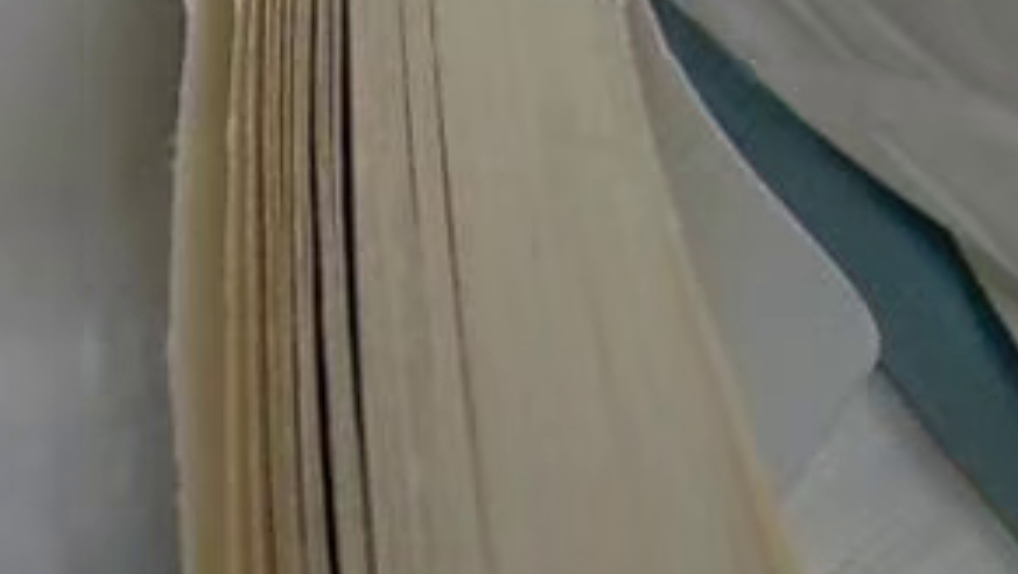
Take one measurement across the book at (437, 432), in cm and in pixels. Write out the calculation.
True size ≈ 2.6 cm
Endpoints: (184, 497), (726, 360)
Size in the image = √((726 − 184)² + (497 − 360)²) = 559 px
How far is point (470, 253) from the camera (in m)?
0.068
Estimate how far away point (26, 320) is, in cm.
7.8
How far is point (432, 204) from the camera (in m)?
0.069
